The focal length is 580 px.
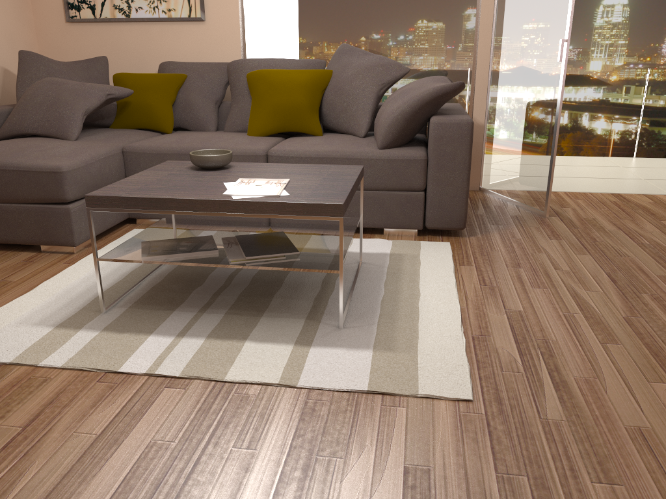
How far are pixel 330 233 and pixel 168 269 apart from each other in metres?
0.95

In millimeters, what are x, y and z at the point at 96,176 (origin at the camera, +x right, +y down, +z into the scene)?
(-1454, -450, 3546)

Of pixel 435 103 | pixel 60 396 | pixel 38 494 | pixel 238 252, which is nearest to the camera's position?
pixel 38 494

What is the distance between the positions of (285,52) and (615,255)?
3099 mm

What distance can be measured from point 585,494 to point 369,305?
4.35ft

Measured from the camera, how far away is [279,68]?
14.5ft

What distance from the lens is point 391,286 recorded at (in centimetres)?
292

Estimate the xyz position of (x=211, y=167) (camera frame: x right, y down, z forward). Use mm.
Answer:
(-624, -420, 2965)

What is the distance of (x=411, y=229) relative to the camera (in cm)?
376

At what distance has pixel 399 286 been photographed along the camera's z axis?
9.59ft

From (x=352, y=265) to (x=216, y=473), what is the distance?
68.5 inches

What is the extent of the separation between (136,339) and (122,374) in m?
0.27

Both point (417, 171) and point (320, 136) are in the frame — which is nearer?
point (417, 171)

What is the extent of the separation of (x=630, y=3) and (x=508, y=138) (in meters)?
4.61

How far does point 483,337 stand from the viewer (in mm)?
2413

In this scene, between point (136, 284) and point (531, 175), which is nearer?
point (136, 284)

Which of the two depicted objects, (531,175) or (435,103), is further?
(531,175)

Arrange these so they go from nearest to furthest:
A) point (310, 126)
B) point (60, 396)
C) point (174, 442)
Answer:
point (174, 442) → point (60, 396) → point (310, 126)

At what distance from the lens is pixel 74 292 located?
285cm

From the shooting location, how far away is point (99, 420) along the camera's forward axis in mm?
1871

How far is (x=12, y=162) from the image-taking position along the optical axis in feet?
10.8

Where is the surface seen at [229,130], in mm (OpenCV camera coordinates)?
(-797, -912, 4431)

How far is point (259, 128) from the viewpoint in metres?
4.14
